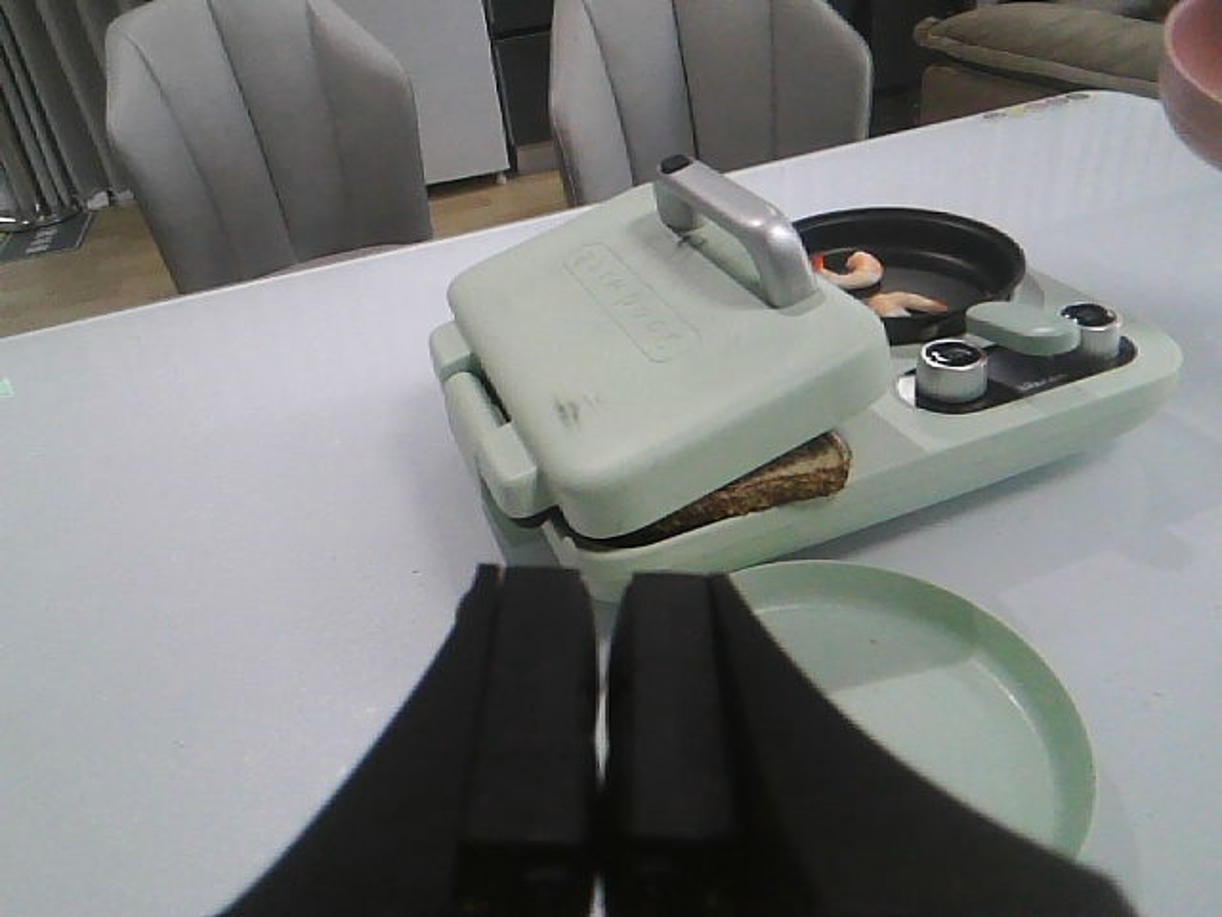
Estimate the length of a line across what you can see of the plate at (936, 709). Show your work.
True size ≈ 15.4 cm
Opposite edges: (780, 562), (1096, 800)
Size in pixels = √((1096 − 780)² + (800 − 562)²) = 396 px
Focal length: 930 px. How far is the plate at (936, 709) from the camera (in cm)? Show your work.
Depth = focal length × true size / size in pixels = 930 × 15.4 / 396 = 36.2 cm
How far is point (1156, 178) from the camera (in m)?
0.845
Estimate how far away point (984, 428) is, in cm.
45.2
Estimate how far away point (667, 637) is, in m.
0.100
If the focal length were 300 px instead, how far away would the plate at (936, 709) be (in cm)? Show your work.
Depth = focal length × true size / size in pixels = 300 × 15.4 / 396 = 11.7 cm
